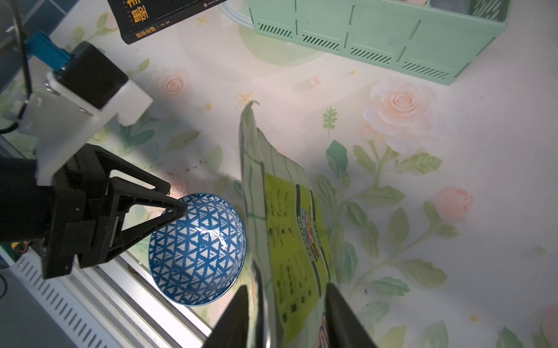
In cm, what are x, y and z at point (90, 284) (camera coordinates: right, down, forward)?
(-29.7, 15.0, 30.3)

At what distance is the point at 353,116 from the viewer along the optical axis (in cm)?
30.6

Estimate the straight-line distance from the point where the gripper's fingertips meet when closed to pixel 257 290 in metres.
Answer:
0.03

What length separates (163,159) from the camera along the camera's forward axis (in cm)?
33.0

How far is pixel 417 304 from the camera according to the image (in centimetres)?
24.5

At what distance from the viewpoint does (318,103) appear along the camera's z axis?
12.51 inches

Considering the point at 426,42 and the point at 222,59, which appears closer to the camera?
the point at 426,42

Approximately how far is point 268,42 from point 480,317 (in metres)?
0.48

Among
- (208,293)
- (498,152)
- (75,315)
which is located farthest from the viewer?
(75,315)

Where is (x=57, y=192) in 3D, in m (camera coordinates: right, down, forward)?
(-0.158, 0.008, 0.137)

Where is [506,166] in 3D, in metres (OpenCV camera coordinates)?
(0.304, -0.018, 0.265)

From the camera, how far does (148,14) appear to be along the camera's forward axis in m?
0.38

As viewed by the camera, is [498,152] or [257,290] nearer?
[257,290]

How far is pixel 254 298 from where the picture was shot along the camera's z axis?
7.4 cm

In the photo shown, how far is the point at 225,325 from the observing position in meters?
0.07

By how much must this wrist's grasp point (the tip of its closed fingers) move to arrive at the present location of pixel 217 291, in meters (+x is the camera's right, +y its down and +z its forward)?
(-0.080, 0.078, 0.148)

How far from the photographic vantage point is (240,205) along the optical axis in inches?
11.77

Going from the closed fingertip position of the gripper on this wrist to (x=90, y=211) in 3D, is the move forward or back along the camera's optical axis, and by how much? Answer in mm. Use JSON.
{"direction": "forward", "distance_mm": 64}

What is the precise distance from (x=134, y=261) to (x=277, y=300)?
32.7 cm

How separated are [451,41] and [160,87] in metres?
0.45

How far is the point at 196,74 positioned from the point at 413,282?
457 millimetres

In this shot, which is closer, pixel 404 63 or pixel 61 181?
pixel 61 181

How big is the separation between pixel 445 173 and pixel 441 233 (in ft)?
0.25

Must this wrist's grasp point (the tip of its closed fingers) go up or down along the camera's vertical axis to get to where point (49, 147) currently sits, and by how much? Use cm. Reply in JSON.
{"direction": "up", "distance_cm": 7.1}

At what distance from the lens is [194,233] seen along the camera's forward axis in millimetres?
275

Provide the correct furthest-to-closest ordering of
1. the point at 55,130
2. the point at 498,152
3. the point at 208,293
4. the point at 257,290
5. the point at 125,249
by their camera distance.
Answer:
the point at 498,152
the point at 208,293
the point at 125,249
the point at 55,130
the point at 257,290

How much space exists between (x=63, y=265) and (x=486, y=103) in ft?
1.70
